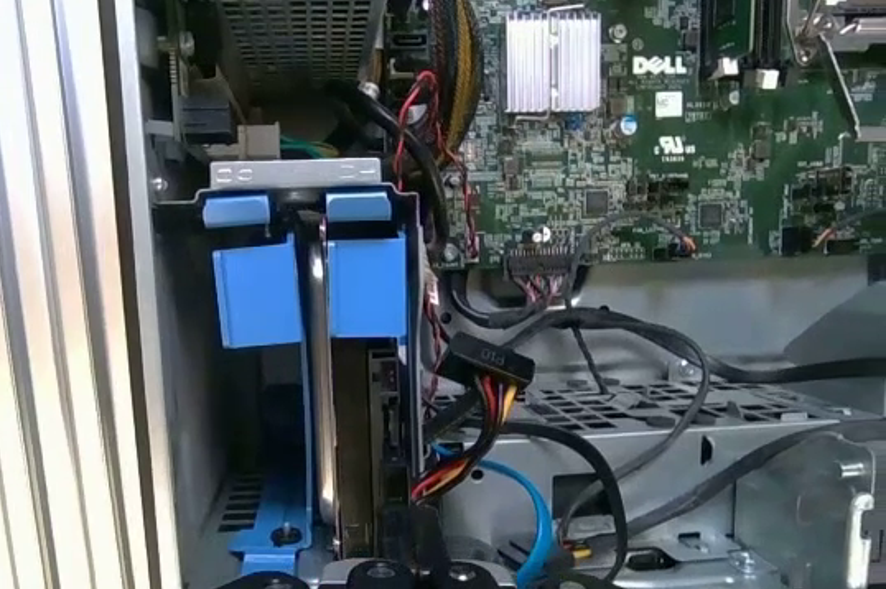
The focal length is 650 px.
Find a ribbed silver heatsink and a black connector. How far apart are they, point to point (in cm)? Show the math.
Ribbed silver heatsink: at (550, 63), depth ≈ 29.8 cm
Black connector: at (470, 356), depth ≈ 17.3 cm
Difference in the image plane ≈ 14.5 cm
Depth difference = 29.8 - 17.3 = 12.5 cm
Distance = √(difference in the image plane² + depth difference²) = √(14.5² + 12.5²) = 19.1 cm
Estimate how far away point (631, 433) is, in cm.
24.5
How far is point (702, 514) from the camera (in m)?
0.25
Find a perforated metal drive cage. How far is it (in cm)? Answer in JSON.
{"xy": [302, 9], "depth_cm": 19.8}
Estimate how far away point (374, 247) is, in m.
0.17
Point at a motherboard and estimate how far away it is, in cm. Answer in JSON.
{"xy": [748, 158], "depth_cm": 31.7}
